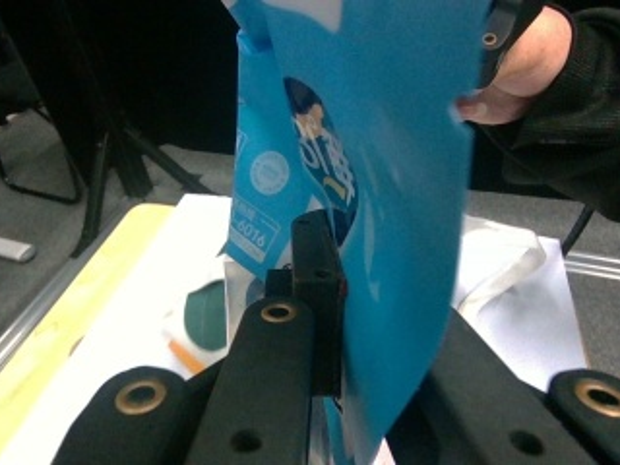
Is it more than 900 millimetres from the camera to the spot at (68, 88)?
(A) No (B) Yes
(B)
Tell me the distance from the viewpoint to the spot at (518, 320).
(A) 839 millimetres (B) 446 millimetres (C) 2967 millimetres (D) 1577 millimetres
(B)
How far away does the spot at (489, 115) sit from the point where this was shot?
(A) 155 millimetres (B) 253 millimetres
(B)
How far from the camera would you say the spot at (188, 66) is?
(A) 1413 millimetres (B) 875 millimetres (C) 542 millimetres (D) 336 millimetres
(A)
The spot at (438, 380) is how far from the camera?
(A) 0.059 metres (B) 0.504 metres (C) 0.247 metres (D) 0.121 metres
(A)
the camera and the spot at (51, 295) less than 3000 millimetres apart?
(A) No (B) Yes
(B)
